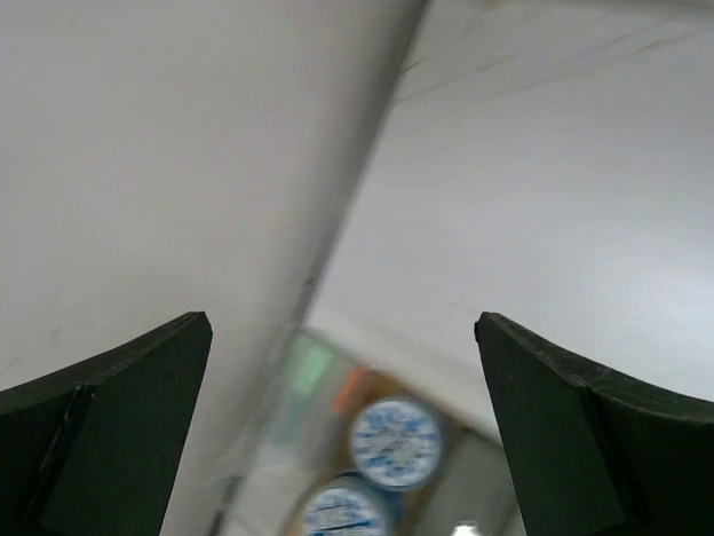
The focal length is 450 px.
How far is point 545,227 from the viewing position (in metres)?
0.381

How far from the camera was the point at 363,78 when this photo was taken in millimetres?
454

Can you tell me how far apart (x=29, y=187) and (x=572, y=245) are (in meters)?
0.374

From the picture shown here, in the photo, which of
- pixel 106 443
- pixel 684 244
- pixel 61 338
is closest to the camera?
pixel 106 443

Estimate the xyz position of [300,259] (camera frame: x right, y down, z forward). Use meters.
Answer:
(-0.058, -0.009, 0.460)

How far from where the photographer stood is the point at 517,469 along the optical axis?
11.3cm

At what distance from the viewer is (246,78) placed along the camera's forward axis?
315mm

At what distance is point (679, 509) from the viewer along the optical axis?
6.0 centimetres

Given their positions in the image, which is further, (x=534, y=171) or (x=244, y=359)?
(x=244, y=359)

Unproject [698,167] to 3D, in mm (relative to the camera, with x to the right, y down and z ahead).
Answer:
(275, -81, 355)

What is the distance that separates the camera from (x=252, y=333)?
16.87 inches

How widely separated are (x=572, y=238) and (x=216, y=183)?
0.289 metres

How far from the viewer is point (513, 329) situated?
122mm

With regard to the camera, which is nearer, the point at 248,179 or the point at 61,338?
the point at 61,338

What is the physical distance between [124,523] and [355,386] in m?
0.311

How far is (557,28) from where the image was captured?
16.00 inches

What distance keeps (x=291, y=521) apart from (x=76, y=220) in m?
0.312
